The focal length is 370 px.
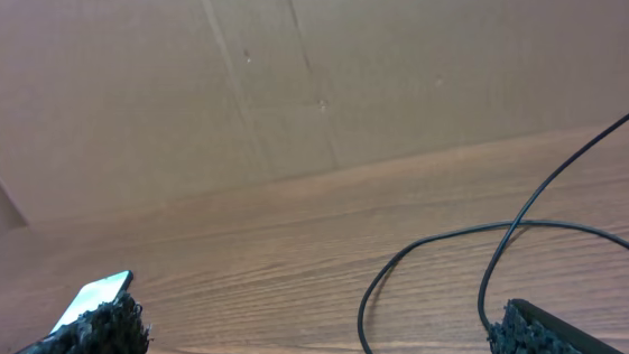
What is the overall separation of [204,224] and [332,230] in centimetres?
24.7

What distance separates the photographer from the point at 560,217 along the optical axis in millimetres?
368

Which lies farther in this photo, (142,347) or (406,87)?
(406,87)

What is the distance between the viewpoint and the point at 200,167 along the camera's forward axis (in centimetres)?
73.0

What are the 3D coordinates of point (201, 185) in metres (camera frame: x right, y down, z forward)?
(-0.229, 0.017, 0.748)

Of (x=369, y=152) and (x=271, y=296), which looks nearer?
(x=271, y=296)

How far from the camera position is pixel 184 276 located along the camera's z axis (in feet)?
1.61

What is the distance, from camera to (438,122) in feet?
1.91

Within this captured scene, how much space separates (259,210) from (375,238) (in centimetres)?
23.6

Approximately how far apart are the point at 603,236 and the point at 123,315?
1.312 feet

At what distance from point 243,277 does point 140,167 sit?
0.44 m

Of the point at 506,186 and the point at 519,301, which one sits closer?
the point at 519,301

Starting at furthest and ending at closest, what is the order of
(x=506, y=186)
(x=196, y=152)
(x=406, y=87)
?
(x=196, y=152) → (x=406, y=87) → (x=506, y=186)

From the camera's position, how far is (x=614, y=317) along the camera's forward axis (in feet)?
0.84

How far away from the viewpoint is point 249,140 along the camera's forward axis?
0.68 metres

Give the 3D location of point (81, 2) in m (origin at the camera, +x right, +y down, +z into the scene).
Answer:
(-0.402, -0.301, 0.641)

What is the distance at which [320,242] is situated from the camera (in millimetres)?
465

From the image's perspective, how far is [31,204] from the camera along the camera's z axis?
890 mm

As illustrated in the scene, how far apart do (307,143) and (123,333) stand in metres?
0.58

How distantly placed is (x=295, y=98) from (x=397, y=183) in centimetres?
22.7

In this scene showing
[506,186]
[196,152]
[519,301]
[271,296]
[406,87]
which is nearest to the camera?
[519,301]

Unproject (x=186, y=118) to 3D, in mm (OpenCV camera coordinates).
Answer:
(-238, -110, 690)

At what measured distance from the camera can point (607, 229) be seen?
336 mm
